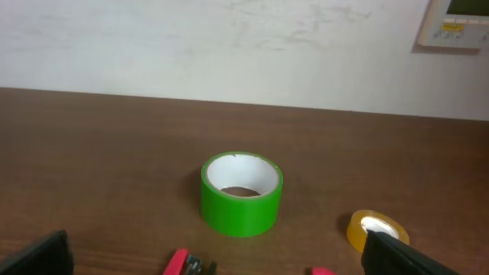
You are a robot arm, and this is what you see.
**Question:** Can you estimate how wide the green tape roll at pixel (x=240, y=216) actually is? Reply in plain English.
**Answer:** Side to side, the width of the green tape roll at pixel (x=240, y=216) is about 81 mm.

